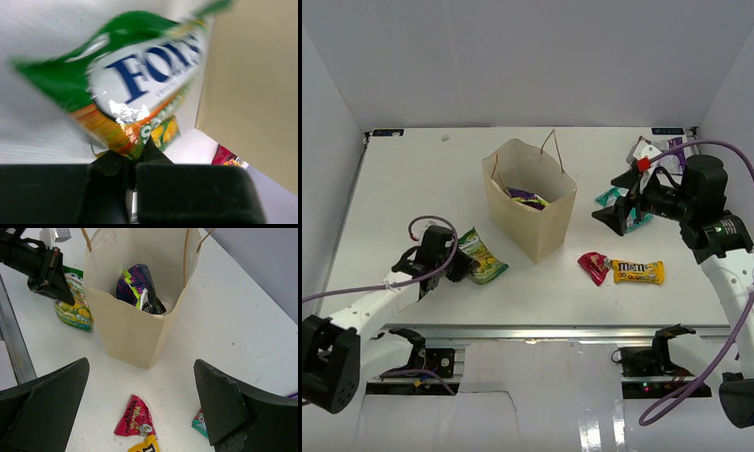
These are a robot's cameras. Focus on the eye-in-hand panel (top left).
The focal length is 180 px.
measured depth of pixel 222,135 - 0.247m.
pixel 211,129 to pixel 54,13 depth separation - 0.147m.
lens-to-pixel 150,147 distance - 0.102m.
camera range to pixel 286,165 - 0.190m.
pixel 292,67 distance from lens - 0.150m.
viewer distance to pixel 76,144 - 0.167m.
